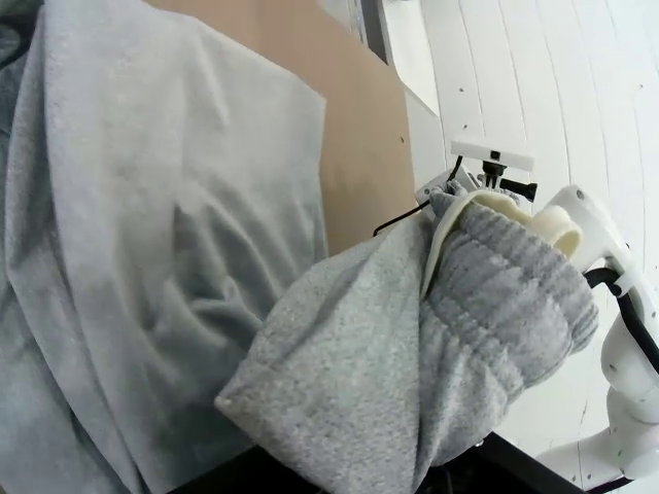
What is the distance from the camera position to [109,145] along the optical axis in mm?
162

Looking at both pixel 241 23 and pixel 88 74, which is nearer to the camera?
pixel 88 74

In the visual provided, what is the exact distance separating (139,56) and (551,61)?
1.739m

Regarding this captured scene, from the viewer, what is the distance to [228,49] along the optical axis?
244 millimetres

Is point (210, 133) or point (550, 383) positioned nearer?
point (210, 133)

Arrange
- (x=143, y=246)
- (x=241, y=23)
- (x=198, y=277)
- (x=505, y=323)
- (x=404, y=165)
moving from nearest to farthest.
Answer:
(x=505, y=323), (x=143, y=246), (x=198, y=277), (x=241, y=23), (x=404, y=165)

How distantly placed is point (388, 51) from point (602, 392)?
6.182ft

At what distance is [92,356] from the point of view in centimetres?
14.8

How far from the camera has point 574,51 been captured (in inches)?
48.82

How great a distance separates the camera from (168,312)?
7.69 inches

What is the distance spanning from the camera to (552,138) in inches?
54.66

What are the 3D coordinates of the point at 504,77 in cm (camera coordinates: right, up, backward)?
(77.7, 77.3, -140.0)

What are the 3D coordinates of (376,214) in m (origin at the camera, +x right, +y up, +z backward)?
(0.066, 0.052, -0.516)

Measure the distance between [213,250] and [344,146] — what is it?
25.0 cm

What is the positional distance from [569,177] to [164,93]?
67.01 inches

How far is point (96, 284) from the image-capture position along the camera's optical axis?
0.155 metres

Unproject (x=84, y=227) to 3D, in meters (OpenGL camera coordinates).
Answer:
(-0.116, 0.011, -0.150)

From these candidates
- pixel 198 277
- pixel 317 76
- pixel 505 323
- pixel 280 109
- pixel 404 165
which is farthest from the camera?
pixel 404 165

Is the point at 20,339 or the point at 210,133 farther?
the point at 210,133

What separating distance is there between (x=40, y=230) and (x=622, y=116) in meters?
1.919

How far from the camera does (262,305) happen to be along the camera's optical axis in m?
0.273

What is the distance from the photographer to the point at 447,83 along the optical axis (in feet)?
4.909

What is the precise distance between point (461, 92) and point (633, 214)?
998mm
